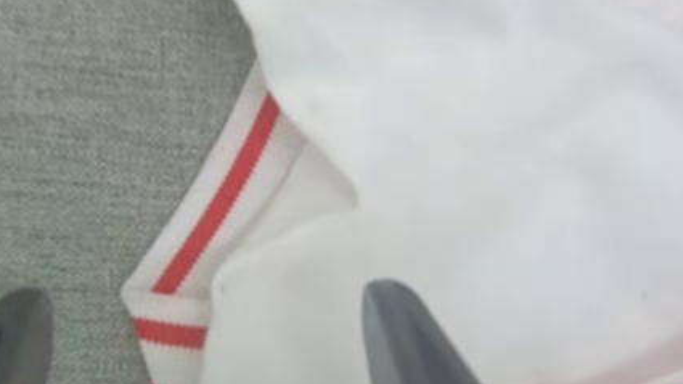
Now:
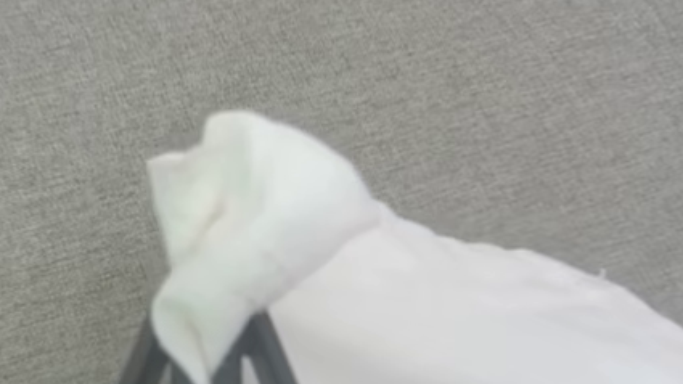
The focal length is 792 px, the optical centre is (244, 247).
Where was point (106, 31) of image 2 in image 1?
out of view
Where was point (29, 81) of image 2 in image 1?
out of view
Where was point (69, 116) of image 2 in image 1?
out of view
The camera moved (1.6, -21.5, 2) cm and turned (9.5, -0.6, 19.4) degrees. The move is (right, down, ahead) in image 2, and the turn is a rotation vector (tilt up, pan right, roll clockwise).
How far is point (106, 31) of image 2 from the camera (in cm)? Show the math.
In image 1: out of view, so can't triangulate
Estimated depth ≈ 23.1 cm
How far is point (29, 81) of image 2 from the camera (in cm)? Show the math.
In image 1: out of view, so can't triangulate
Estimated depth ≈ 22.1 cm
